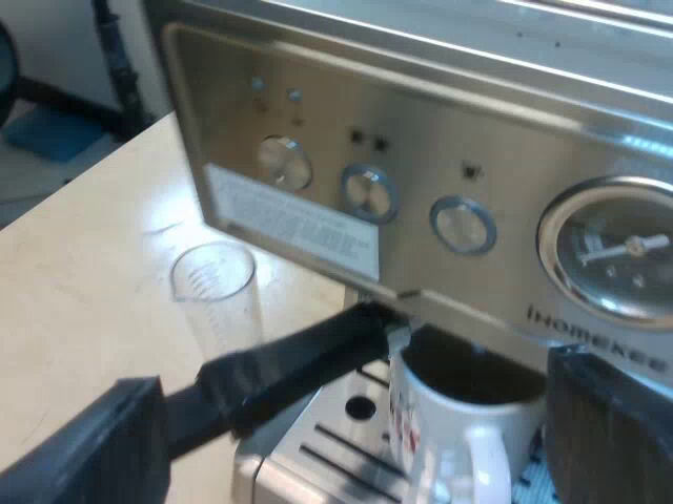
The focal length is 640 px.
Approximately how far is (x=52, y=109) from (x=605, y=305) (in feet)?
7.029

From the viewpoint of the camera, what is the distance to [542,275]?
0.180 metres

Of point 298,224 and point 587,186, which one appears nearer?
point 587,186

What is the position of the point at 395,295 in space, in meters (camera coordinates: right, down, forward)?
(0.017, 0.011, 0.220)

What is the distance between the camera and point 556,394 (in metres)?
0.105

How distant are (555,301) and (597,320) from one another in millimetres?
12

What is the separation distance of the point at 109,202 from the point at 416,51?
527mm

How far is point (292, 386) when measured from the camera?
0.244 m

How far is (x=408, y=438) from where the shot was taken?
32.7cm

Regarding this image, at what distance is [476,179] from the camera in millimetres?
170

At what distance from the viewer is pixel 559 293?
18.1 centimetres

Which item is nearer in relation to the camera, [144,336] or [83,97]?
[144,336]

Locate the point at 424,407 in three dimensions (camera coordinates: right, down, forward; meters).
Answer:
(0.036, 0.066, 0.295)

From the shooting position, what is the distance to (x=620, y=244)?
16.2 centimetres

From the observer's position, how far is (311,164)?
0.654ft

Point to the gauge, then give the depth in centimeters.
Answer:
(620, 252), 16.3 centimeters

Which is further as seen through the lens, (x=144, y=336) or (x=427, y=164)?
(x=144, y=336)

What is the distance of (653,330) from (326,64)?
0.112 metres
